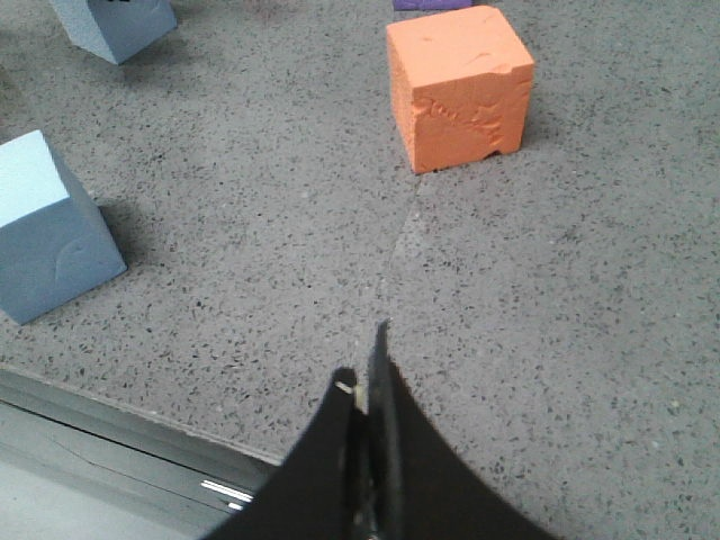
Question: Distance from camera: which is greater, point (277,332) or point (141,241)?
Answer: point (141,241)

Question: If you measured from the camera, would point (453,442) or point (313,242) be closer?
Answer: point (453,442)

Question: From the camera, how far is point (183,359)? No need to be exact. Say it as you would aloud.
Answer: ten inches

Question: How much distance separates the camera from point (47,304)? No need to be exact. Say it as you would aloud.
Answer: eleven inches

